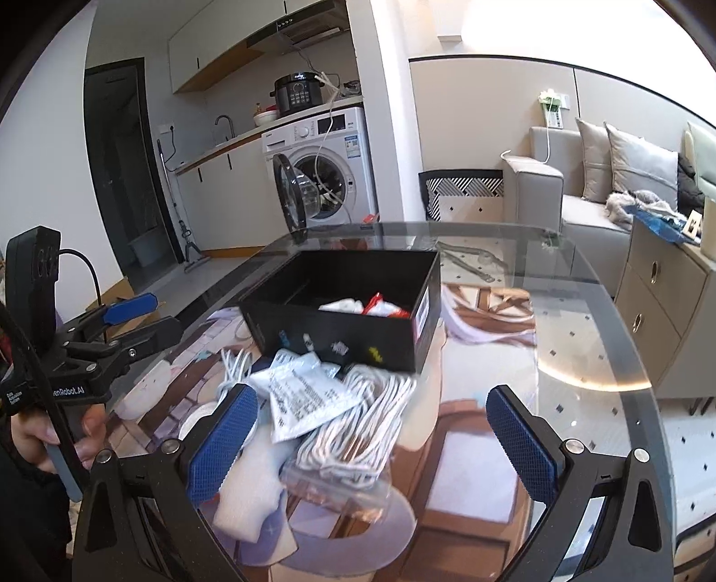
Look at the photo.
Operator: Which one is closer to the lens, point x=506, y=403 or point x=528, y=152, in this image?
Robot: point x=506, y=403
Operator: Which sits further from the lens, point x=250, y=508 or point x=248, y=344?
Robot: point x=248, y=344
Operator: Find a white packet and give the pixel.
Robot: x=305, y=395
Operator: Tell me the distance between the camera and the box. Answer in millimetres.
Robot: 223
